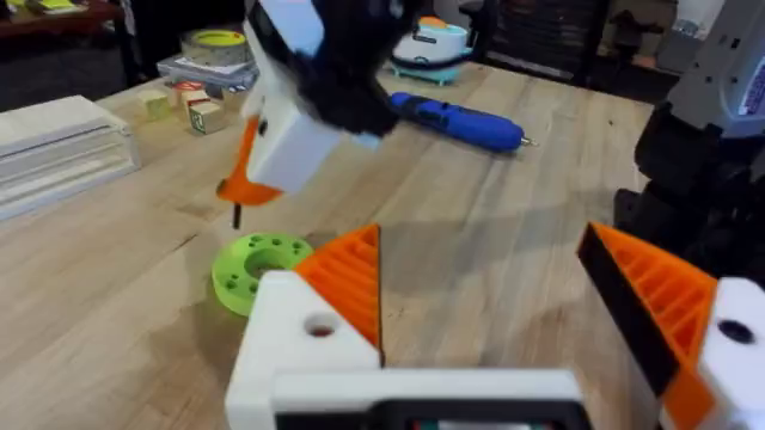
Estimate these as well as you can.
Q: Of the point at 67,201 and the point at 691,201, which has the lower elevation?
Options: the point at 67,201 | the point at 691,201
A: the point at 67,201
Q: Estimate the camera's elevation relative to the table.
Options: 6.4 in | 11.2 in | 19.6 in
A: 11.2 in
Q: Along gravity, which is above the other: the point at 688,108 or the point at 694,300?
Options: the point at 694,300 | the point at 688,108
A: the point at 694,300
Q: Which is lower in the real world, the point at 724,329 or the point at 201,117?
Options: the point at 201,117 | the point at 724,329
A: the point at 201,117
